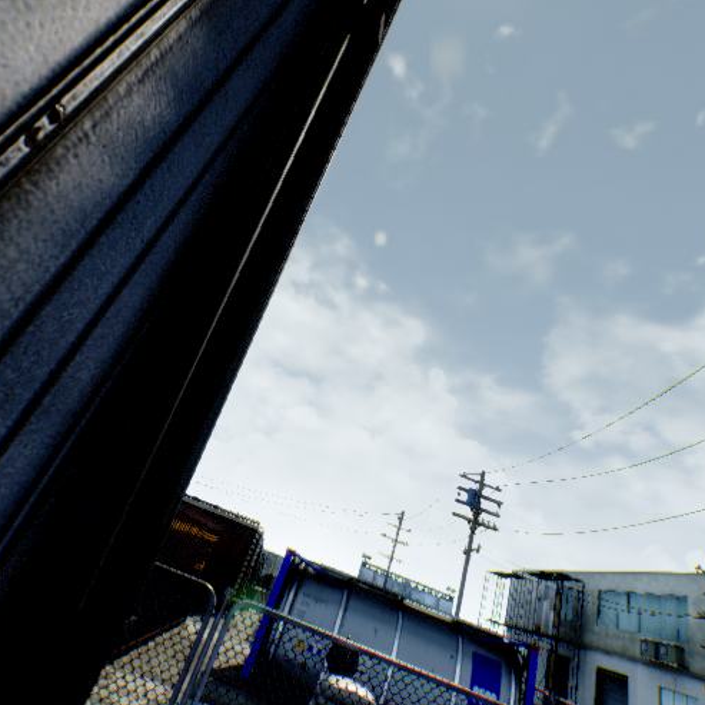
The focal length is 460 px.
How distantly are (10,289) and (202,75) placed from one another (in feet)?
4.34

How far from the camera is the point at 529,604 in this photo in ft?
144

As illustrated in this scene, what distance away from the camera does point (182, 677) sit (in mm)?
4840

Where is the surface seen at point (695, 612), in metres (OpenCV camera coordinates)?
(19.39, 14.53, 27.16)

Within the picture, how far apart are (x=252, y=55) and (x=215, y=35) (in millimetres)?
469

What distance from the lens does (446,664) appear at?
1196 centimetres

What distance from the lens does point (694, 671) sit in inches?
1032

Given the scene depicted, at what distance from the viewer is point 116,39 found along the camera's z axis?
1507mm

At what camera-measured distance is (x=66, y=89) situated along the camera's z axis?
140 centimetres

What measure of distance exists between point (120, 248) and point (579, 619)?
44830mm

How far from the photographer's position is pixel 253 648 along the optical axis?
454 inches

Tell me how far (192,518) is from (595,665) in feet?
117

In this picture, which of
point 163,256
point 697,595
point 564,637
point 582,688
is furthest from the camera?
point 564,637

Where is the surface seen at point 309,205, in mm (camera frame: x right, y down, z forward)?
(-338, -1170, 3510)

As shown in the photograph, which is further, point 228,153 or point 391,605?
point 391,605

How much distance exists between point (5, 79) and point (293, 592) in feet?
42.4

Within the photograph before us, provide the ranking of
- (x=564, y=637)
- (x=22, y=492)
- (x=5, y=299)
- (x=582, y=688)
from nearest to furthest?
(x=5, y=299) → (x=22, y=492) → (x=582, y=688) → (x=564, y=637)

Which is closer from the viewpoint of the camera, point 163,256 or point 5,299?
point 5,299

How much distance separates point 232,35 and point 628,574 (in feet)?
133

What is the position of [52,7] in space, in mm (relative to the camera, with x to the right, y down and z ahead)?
(-865, -995, 1239)

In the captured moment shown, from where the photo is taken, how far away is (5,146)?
50.4 inches

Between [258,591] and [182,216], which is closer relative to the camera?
[182,216]

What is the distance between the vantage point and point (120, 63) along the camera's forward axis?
1.57 meters
